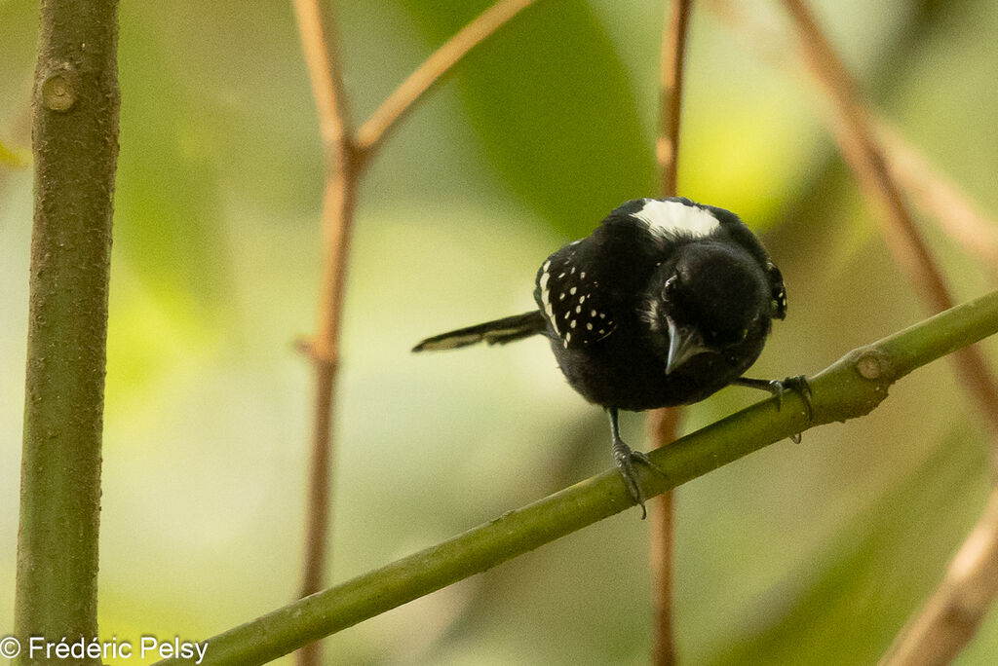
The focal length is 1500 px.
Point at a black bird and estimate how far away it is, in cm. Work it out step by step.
Pixel: (652, 311)
Opposite edges: (412, 350), (781, 281)
Size in pixels = sqrt((781 - 412)^2 + (350 - 281)^2) = 375 px
Physical size ≈ 7.6 cm
Depth = focal length * physical size / size in pixels = 1500 * 7.6 / 375 = 30.4 cm
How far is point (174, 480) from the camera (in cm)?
36.8
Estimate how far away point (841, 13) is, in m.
0.35
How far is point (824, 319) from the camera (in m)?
0.35
